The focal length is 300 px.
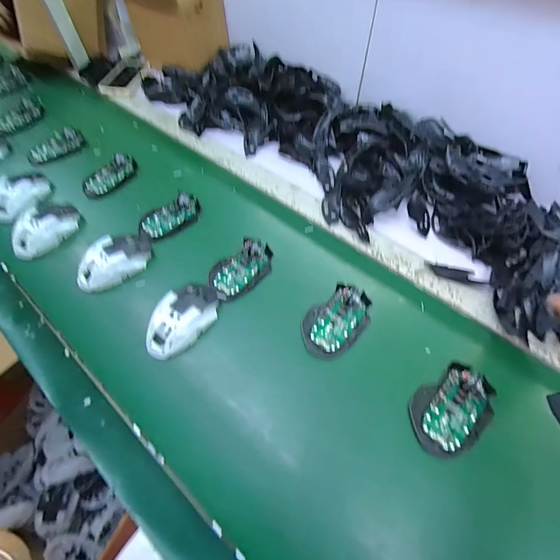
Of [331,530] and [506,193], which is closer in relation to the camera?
[331,530]

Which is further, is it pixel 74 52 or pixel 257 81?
pixel 74 52

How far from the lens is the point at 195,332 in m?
0.419

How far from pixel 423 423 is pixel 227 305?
0.964 feet

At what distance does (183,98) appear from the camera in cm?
73.6

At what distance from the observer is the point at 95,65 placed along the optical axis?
81.6 cm

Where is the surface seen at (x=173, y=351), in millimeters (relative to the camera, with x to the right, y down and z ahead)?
(-143, 96, 408)

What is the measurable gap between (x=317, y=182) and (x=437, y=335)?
34.9 cm

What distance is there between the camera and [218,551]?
327mm

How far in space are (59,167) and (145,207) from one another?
24.3 centimetres

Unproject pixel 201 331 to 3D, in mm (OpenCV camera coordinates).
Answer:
(-110, 72, 424)

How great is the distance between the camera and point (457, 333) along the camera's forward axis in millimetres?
432

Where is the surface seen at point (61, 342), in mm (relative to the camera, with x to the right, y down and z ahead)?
(-301, 86, 418)

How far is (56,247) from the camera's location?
0.513 m

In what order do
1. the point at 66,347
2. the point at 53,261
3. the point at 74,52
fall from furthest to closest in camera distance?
1. the point at 74,52
2. the point at 53,261
3. the point at 66,347

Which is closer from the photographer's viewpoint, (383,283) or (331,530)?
(331,530)

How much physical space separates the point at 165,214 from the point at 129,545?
50.5 cm

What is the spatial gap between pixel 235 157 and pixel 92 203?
0.948ft

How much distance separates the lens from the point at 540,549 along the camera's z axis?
1.015 feet

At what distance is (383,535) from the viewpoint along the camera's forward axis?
1.194 feet

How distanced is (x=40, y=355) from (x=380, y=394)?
46.6 cm

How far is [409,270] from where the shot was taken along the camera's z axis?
48.3cm

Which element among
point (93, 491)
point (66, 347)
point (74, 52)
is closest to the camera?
point (66, 347)
